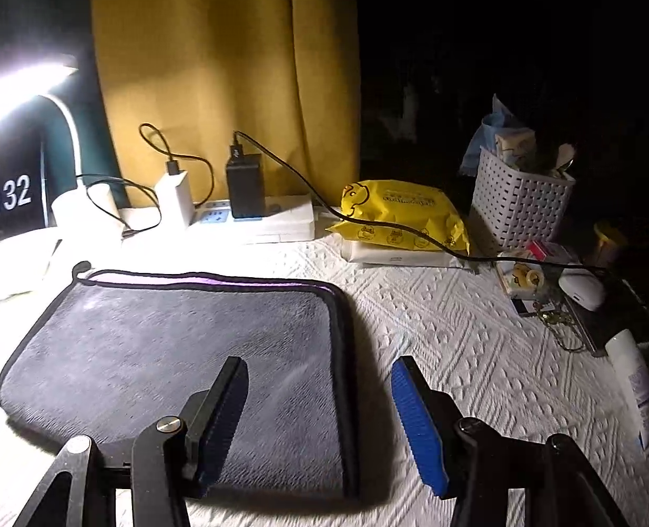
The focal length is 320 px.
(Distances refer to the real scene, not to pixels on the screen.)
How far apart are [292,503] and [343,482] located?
0.036 metres

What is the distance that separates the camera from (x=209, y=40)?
275mm

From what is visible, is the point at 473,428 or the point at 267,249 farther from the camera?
the point at 267,249

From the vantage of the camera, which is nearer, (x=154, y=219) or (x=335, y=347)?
(x=335, y=347)

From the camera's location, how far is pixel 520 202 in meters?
0.302

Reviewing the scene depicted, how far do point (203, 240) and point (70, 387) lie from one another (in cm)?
22.1

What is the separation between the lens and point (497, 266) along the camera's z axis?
12.74 inches

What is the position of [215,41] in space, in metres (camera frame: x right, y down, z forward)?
(-0.116, -0.243, 0.277)

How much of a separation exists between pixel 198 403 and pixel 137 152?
404 mm

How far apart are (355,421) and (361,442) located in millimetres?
19

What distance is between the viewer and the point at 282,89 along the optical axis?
324 mm

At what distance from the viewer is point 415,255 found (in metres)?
0.328

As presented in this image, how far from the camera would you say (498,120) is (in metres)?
0.318

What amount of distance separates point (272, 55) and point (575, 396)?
0.442m

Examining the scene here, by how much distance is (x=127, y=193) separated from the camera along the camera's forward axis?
0.409 meters

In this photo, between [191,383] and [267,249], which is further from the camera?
[267,249]

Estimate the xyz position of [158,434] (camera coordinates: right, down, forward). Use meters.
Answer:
(-0.042, 0.043, 0.065)

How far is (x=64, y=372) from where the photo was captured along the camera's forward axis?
20.2 cm

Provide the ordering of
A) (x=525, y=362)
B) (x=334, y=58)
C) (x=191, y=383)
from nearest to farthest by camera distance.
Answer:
1. (x=191, y=383)
2. (x=525, y=362)
3. (x=334, y=58)

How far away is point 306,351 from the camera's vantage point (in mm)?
236

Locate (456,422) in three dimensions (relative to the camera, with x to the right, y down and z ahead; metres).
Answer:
(0.037, 0.043, 0.077)

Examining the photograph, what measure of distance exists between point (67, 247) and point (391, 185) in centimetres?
42.5

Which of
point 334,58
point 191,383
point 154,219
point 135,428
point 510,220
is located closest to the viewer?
point 135,428
